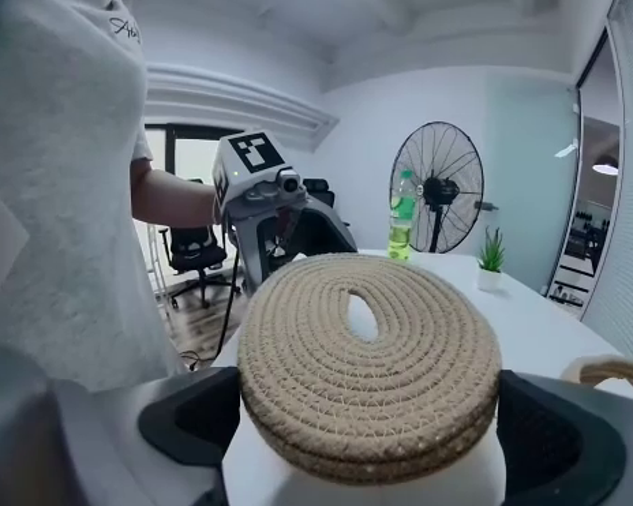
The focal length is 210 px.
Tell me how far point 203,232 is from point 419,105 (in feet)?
8.595

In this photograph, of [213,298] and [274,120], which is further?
[274,120]

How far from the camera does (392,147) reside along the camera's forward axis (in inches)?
83.44

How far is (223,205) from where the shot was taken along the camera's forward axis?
0.783 feet

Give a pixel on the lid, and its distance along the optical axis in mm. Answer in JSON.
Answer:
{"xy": [370, 364], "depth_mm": 76}

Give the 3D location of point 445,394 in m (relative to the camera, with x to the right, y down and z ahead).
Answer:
(0.045, 0.052, 0.055)

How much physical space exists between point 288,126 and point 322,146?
55.8 centimetres

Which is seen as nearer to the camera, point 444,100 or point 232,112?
point 444,100

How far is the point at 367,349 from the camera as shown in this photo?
8.5cm

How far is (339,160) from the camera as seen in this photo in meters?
2.731

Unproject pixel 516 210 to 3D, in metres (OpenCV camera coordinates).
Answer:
(1.753, -0.435, 1.307)

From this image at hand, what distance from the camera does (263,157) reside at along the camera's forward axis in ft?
0.777

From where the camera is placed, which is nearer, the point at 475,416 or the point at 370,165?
the point at 475,416

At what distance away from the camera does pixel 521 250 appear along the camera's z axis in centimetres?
131.9

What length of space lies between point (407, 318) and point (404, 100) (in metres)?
2.661

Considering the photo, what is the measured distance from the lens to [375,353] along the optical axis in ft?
0.266

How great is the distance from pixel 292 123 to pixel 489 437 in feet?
10.852

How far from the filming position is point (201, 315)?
1.784 metres
